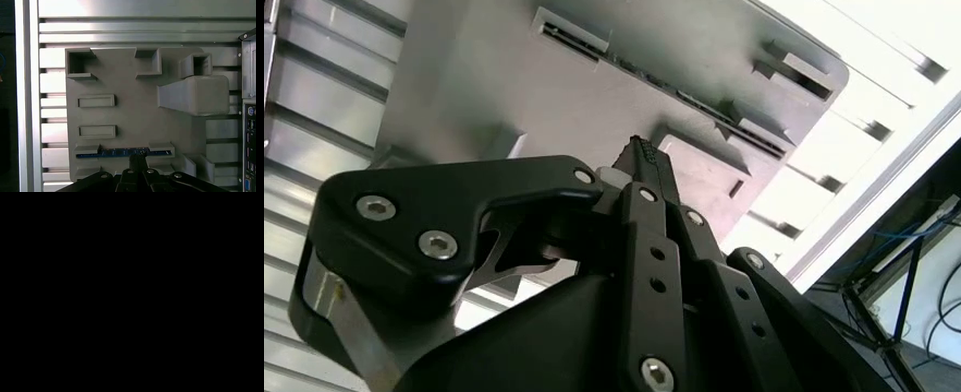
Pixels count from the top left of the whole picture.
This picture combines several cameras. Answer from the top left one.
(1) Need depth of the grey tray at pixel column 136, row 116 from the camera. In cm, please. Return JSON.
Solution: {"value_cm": 24.7}
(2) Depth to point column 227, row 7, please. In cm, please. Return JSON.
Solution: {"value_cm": 25.5}
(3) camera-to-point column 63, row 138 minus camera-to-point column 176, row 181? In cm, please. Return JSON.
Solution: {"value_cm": 14.9}
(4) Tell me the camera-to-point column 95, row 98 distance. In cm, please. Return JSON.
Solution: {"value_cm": 23.5}
